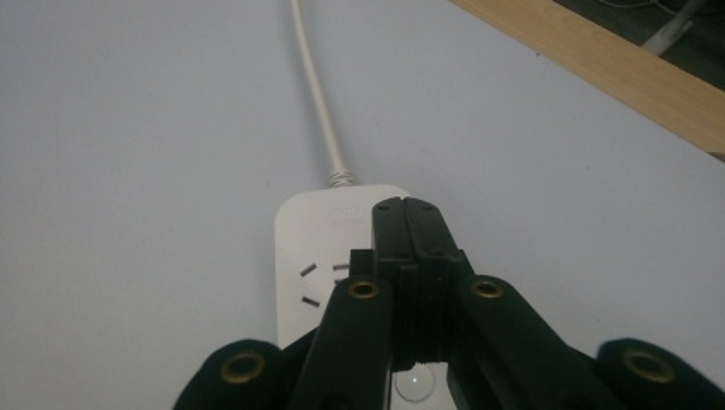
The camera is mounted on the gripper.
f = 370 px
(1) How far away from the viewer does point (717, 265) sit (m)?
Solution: 0.199 meters
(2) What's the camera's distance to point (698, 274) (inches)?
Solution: 7.7 inches
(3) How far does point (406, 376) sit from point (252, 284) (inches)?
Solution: 3.5 inches
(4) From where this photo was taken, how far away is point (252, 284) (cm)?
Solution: 18.6 centimeters
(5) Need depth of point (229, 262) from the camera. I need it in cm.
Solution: 19.1 centimeters
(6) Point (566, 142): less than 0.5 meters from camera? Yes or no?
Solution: yes
